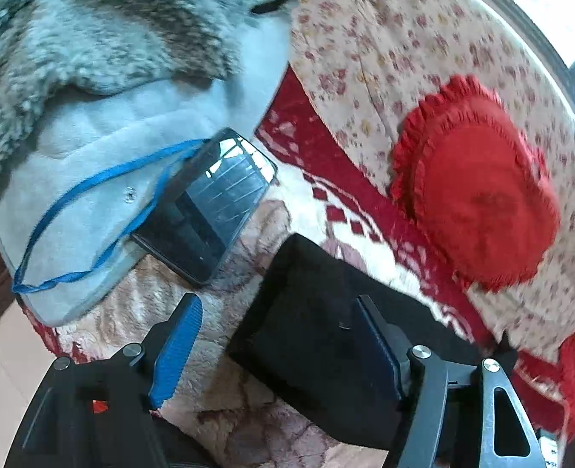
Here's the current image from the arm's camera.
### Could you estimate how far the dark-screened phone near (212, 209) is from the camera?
Looks like 22.3 cm.

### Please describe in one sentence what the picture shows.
The picture shows black gripper jaws above a patterned fabric surface, on which lie a dark piece of cloth, an electronic device, a frilled cushion and a fleecy item with a pale lining.

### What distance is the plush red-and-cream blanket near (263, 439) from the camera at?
I'd estimate 15.9 cm.

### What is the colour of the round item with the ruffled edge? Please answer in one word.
Red

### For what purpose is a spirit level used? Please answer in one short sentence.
A spirit level is used to check whether a surface is horizontal or vertical.

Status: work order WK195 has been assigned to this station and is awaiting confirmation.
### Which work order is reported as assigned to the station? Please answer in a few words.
Work order WK195

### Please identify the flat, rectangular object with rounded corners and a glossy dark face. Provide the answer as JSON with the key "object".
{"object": "phone"}

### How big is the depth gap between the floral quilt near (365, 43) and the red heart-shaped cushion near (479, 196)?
The floral quilt near (365, 43) is farther by 7.4 cm.

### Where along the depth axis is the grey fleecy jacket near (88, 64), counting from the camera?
Roughly 10.7 cm.

